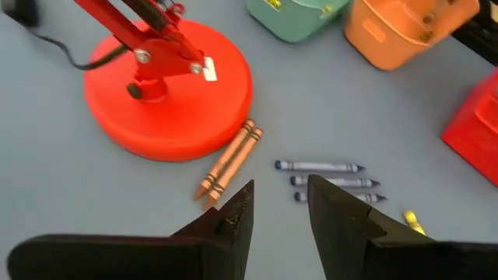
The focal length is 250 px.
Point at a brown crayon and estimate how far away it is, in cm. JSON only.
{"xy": [212, 176], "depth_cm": 21.3}
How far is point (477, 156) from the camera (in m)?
0.27
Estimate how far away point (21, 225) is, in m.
0.18
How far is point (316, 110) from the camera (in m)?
0.27
